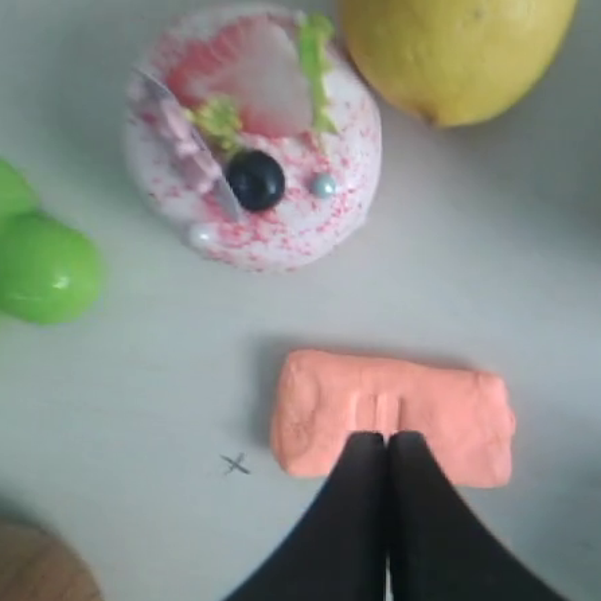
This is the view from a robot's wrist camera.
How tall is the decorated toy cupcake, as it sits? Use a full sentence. In this pose, the height of the decorated toy cupcake is 54 mm.
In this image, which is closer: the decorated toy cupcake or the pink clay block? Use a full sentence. Between the decorated toy cupcake and the pink clay block, the lens is nearest to the decorated toy cupcake.
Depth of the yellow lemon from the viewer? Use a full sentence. The z-distance from the camera to the yellow lemon is 154 mm.
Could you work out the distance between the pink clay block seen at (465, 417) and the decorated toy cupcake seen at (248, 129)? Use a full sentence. distance from the pink clay block seen at (465, 417) to the decorated toy cupcake seen at (248, 129) is roughly 106 mm
